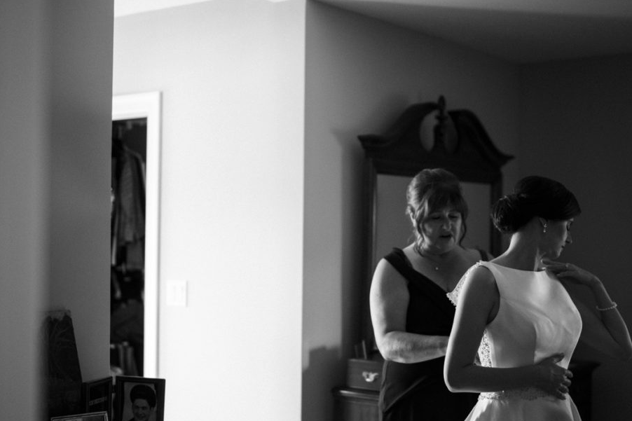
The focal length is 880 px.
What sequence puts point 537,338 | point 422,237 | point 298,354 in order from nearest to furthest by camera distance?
point 537,338, point 422,237, point 298,354

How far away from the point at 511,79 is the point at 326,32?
1699mm

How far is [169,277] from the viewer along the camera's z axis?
395 centimetres

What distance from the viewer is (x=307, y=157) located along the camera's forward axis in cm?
352

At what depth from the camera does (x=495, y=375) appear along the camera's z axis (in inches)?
76.6

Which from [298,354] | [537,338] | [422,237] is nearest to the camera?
[537,338]

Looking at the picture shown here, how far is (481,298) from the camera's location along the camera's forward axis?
6.43 ft

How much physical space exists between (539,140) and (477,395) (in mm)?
2519

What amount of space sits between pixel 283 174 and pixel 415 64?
40.4 inches

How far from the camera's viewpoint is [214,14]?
3.81 metres

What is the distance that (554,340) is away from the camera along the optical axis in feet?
6.68

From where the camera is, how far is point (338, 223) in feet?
12.1

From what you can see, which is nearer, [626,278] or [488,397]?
[488,397]

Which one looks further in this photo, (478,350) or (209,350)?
(209,350)

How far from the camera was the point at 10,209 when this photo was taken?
7.64 feet

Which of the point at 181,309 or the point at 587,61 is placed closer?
the point at 181,309

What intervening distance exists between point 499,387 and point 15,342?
49.9 inches

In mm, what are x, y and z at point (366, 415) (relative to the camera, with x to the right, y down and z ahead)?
(203, 820, 3513)

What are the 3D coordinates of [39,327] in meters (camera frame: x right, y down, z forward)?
(-0.76, 0.32, 2.41)

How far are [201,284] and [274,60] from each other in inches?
40.3

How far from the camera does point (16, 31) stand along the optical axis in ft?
7.71

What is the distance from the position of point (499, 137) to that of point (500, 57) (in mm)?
440

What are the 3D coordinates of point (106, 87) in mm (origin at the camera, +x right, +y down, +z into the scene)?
(-633, -371, 2650)
